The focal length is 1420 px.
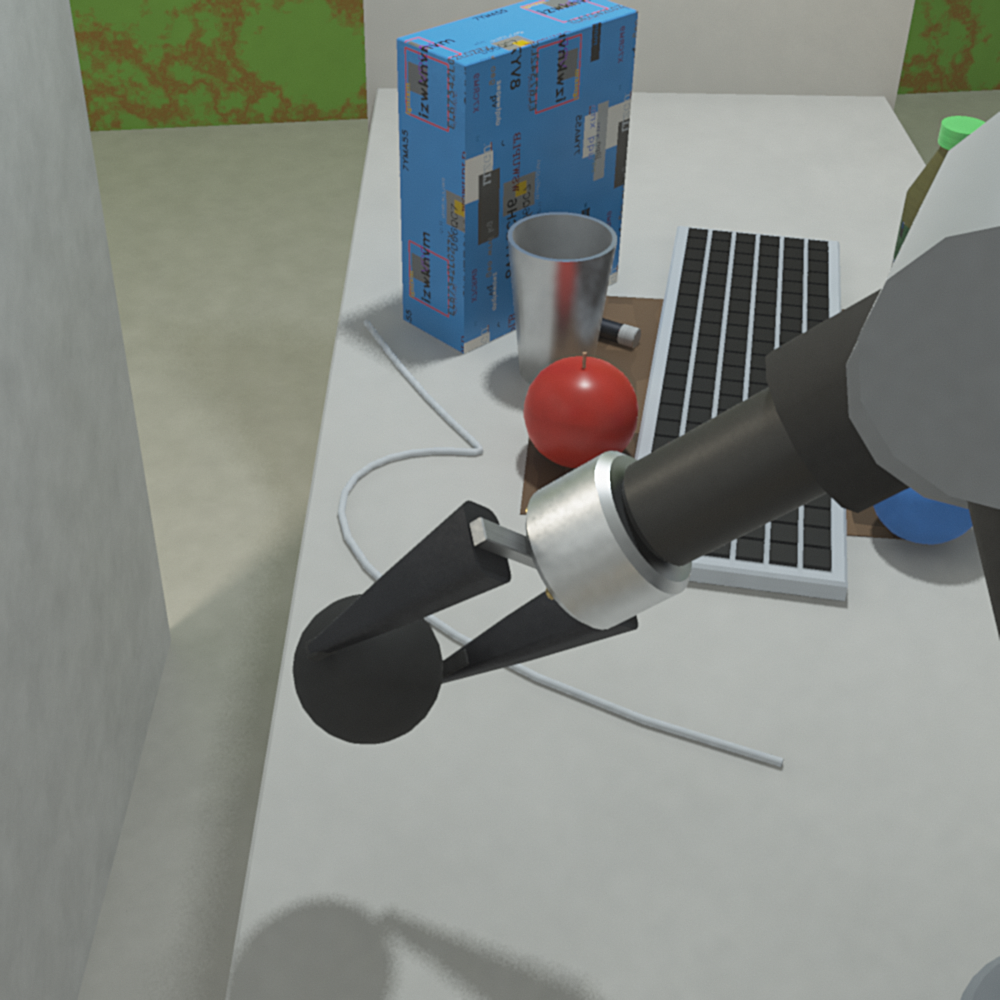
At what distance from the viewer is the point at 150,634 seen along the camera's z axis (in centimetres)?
176.5

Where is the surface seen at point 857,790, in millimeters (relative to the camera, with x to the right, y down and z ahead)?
(174, 141, 692)

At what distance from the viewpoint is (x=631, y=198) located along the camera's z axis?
4.020 feet

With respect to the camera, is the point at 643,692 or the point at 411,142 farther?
the point at 411,142

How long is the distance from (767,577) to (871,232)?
49.0cm

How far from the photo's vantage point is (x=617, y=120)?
101.5 centimetres

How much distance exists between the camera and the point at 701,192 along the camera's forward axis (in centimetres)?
123.8

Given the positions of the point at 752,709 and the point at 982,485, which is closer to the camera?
the point at 982,485

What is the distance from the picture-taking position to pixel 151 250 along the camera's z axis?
2.78 m

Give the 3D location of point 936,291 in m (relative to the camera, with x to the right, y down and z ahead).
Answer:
(0.108, -0.052, 0.353)

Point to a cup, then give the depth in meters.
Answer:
[558,286], 0.917 meters

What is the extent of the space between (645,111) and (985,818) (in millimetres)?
886

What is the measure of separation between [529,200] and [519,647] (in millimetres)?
482

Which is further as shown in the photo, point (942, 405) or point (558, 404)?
point (558, 404)

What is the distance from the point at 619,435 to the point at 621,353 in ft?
0.53

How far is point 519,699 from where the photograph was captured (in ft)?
2.42

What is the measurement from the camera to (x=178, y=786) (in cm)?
168.5

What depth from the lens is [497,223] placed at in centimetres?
97.4
